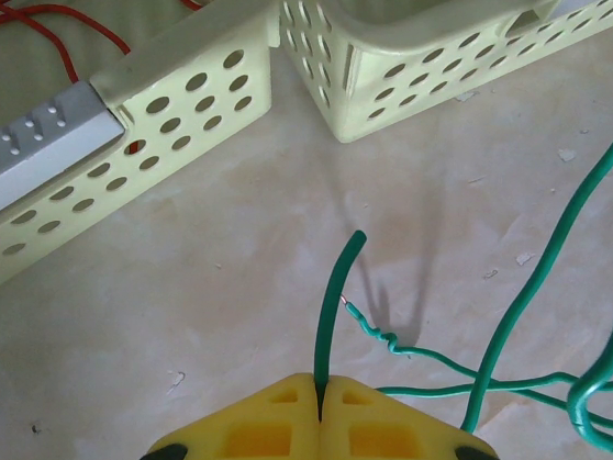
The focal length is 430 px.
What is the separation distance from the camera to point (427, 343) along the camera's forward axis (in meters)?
0.175

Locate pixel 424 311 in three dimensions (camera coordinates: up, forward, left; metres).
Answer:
(-0.034, 0.179, -0.049)

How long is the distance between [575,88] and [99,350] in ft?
0.803

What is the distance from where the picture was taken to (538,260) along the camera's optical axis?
18.4 centimetres

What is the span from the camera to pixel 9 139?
0.349 ft

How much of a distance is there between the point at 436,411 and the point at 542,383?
4.5 cm

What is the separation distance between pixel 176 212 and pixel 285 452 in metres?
0.136

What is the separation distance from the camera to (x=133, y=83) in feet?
0.366

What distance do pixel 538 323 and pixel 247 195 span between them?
0.135 m

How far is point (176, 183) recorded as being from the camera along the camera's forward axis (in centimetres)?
19.2

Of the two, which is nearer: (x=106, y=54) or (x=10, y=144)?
(x=10, y=144)

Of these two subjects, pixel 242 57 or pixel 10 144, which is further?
pixel 242 57

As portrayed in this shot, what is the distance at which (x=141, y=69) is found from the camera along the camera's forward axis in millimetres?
112

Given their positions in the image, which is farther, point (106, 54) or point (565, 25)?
point (106, 54)

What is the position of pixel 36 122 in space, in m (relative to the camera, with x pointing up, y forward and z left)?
(0.026, 0.108, 0.066)

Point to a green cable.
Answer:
(329, 306)

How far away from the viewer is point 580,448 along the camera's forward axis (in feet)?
0.540

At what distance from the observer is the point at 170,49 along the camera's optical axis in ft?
0.373
